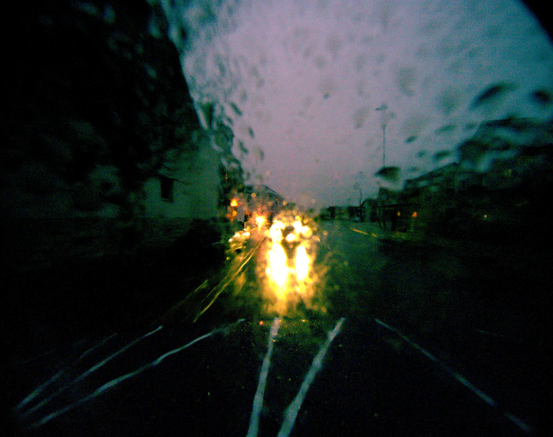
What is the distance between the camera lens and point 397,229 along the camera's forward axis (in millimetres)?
15933

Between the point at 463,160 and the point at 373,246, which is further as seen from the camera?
the point at 463,160

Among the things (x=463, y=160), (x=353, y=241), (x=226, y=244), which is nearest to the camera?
(x=226, y=244)

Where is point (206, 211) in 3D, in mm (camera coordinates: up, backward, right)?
(784, -16174, -5888)

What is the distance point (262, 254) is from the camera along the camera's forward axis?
9104 mm

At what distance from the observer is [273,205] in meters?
66.4

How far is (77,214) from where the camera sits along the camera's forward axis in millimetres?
5538

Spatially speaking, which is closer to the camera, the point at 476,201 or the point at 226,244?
the point at 226,244

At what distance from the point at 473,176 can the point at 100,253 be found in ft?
121

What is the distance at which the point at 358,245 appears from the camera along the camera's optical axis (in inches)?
406

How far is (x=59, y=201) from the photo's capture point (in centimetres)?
511

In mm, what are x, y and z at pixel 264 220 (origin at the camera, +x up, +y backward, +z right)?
(-49, -38911, -2667)

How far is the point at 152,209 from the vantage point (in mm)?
8425

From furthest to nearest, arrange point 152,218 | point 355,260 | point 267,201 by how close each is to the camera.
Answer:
1. point 267,201
2. point 152,218
3. point 355,260

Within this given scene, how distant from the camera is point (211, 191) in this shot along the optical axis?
16.1 metres

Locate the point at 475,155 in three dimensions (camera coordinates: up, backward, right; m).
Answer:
(8.32, -24.90, 25.43)

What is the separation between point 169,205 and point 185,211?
142 cm

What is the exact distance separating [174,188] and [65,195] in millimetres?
4917

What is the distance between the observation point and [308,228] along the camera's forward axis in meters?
21.4

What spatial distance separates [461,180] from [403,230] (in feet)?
83.9

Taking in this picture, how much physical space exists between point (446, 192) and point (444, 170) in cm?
453

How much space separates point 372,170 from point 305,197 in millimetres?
9507

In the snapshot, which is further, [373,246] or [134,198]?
[373,246]
